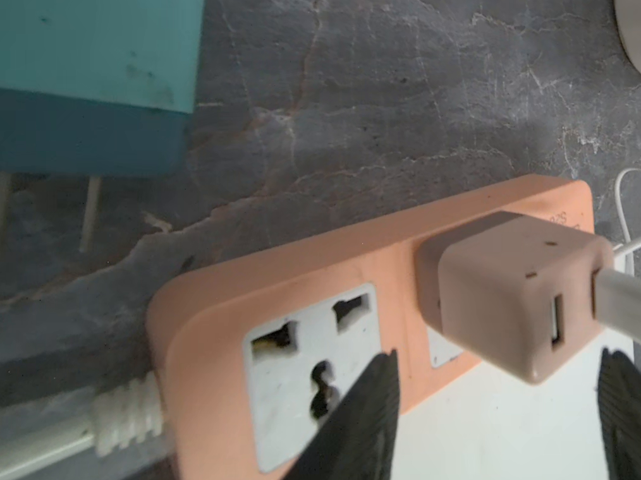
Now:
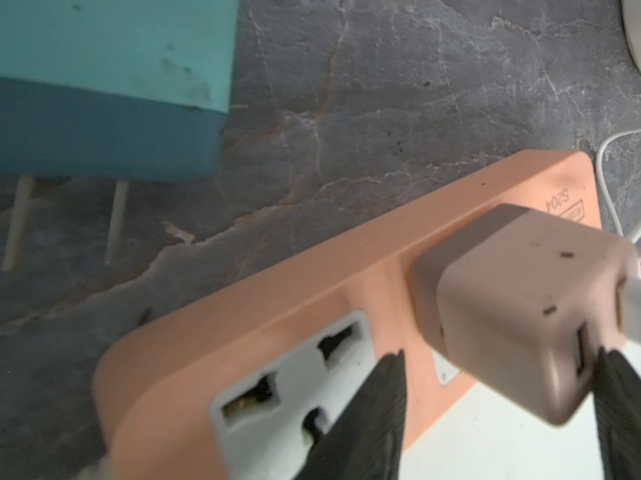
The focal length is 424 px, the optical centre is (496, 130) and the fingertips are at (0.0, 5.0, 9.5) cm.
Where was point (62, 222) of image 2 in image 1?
[47, 212]
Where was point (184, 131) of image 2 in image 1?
[149, 132]
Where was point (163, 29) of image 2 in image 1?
[126, 38]
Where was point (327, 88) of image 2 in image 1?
[301, 86]
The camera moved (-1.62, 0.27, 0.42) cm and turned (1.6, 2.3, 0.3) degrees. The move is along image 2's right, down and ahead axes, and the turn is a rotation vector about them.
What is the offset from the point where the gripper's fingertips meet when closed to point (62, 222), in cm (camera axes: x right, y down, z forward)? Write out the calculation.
In image 1: (47, 212)
Lens distortion: small
Without the rotation = (47, 212) rotated by (-1.6, -2.3, -0.3) degrees = (7, 231)
Parallax in x = 7 - 62 = -55 px
Pixels from centre = 7 - 496 = -489 px
Depth = (focal length * move right - pixels from centre * move ahead) / parallax = (424 * (-1.62) - (-489) * 0.42) / (-55) = (-686.88 - (-205.38)) / (-55) = -481.5 / (-55) = 8.8 cm
Right of the camera = (x - centre x) * depth / focal length = (62 - 496) * 8.8 / 424 = -9.0 cm
Down from the camera = (y - centre y) * depth / focal length = (222 - 130) * 8.8 / 424 = 1.9 cm
From the fingertips = (right, down, depth) - fingertips = (-9.0, 1.9, 8.8) - (0.0, 5.0, 9.5) = (-9.0, -3.1, -0.7) cm
If I closed now, would that point be between the fingertips? no
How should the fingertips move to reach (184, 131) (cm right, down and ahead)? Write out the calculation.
In image 1: (149, 132)
Lens distortion: small
Without the rotation = (149, 132) rotated by (-1.6, -2.3, -0.3) degrees = (119, 146)
Parallax in x = 119 - 184 = -65 px
Pixels from centre = 119 - 496 = -377 px
Depth = (focal length * move right - pixels from centre * move ahead) / parallax = (424 * (-1.62) - (-377) * 0.42) / (-65) = (-686.88 - (-158.34)) / (-65) = -528.54 / (-65) = 8.1 cm
Right of the camera = (x - centre x) * depth / focal length = (184 - 496) * 8.1 / 424 = -6.0 cm
Down from the camera = (y - centre y) * depth / focal length = (131 - 130) * 8.1 / 424 = 0.0 cm
From the fingertips = (right, down, depth) - fingertips = (-6.0, 0.0, 8.1) - (0.0, 5.0, 9.5) = (-6.0, -5.0, -1.4) cm
If I closed now, would that point be between the fingertips? no
